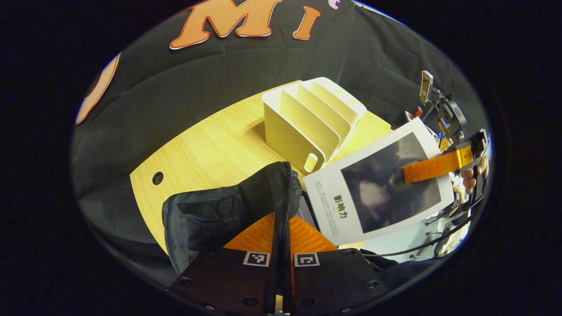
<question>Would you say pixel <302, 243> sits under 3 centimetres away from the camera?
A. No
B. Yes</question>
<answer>A.</answer>
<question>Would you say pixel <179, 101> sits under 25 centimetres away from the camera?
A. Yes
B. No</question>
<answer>B.</answer>
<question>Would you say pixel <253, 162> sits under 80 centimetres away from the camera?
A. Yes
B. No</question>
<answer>A.</answer>
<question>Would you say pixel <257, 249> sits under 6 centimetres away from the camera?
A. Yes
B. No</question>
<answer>B.</answer>
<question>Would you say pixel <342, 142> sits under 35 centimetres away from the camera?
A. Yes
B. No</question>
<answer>B.</answer>
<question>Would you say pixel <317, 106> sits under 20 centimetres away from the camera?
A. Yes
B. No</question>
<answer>B.</answer>
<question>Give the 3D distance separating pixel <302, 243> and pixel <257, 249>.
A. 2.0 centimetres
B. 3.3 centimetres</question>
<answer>B.</answer>
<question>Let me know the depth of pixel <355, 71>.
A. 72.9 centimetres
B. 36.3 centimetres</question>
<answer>A.</answer>
